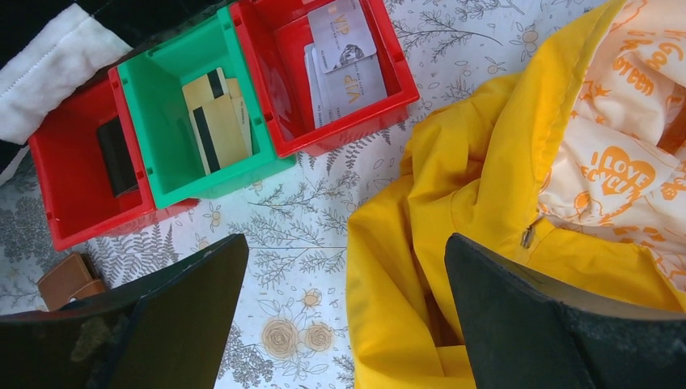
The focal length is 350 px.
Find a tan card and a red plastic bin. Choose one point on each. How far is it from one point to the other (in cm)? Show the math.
Tan card: pixel (205, 88), depth: about 38.3 cm
Red plastic bin: pixel (270, 20), depth: about 35.3 cm
Offset across the image: about 9.8 cm
Depth offset = 38.3 - 35.3 = 3.0 cm
Distance = sqrt(offset across the image^2 + depth offset^2) = sqrt(9.8^2 + 3.0^2) = 10.2 cm
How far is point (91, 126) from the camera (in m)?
0.405
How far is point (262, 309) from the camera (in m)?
0.362
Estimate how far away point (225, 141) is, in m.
0.374
